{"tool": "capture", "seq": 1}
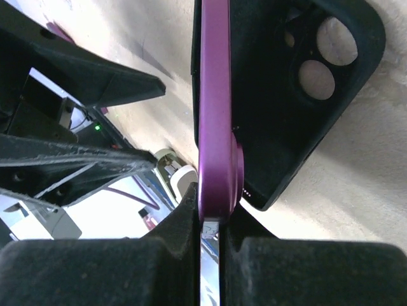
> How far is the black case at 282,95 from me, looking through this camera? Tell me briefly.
Its depth is about 12.1cm.
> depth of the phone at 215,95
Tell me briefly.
The phone at 215,95 sits about 7.6cm away.
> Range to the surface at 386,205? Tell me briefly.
It's about 11.5cm away.
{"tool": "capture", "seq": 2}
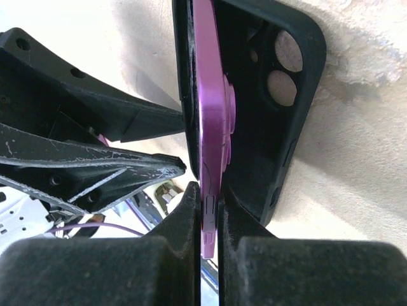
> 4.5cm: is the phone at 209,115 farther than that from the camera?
yes
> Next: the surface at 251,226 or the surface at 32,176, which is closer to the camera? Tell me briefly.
The surface at 251,226 is the nearer one.
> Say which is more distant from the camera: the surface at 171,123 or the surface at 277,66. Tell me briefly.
The surface at 171,123 is farther.
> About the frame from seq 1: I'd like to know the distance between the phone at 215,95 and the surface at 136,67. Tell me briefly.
Roughly 19.6cm in a straight line.
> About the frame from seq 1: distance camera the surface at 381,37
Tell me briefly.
Its depth is about 7.6cm.
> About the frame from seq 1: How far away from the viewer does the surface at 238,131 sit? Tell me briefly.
17.1cm or so.
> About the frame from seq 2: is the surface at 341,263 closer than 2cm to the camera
no
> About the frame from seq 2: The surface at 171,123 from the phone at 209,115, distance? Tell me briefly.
They're about 12.2cm apart.
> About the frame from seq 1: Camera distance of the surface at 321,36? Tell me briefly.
Its depth is about 9.1cm.
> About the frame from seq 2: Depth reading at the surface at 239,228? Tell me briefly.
8.4cm.
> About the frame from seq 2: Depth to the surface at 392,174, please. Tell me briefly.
Close to 10.1cm.
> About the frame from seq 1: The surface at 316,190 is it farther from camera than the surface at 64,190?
no
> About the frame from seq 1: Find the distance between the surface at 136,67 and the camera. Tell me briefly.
25.1cm, roughly.
